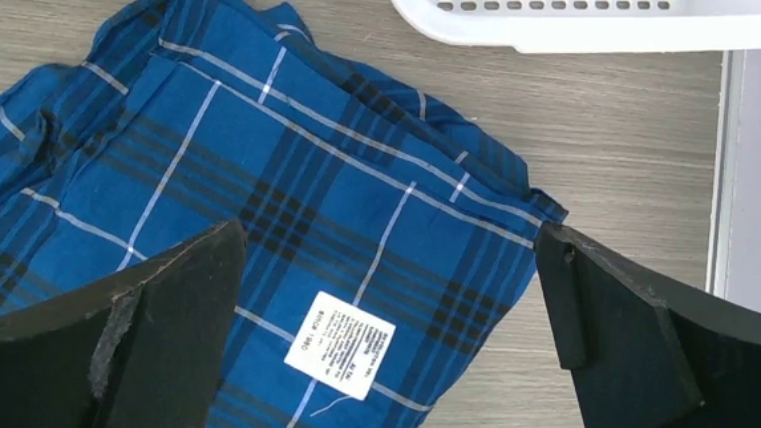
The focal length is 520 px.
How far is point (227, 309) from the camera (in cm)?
13.5
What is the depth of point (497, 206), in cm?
31.6
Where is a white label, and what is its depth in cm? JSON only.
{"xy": [339, 348], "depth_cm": 30.6}
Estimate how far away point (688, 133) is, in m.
0.37
